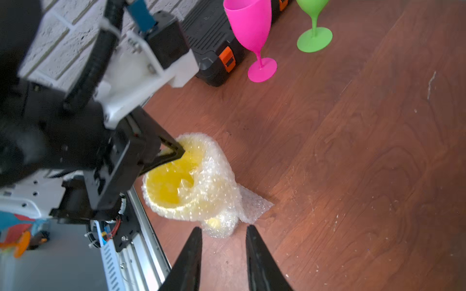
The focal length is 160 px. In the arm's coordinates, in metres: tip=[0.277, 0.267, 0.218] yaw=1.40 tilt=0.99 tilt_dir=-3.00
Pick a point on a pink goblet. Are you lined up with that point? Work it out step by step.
Pink goblet: at (249, 27)
Going straight down, the gripper lands at: (283, 233)
Error right in the image ≈ -0.003 m
Error up in the image ≈ 0.330 m
Image right, in the arm's axes = (cos(yaw), sin(yaw)) = (cos(1.40), sin(1.40)) = (0.170, 0.985)
Image up, in the arm's axes = (-sin(yaw), cos(yaw)) = (-0.985, 0.170)
Move = error right × image right + error up × image up = -0.003 × (0.170, 0.985) + 0.330 × (-0.985, 0.170) = (-0.326, 0.053) m
New position = tip + move = (0.277, 0.267) + (-0.326, 0.053) = (-0.049, 0.320) m
Length of the move = √((-0.326)² + 0.053²) = 0.330 m
Lined up (within 0.02 m)? 0.330 ≥ 0.02, so no
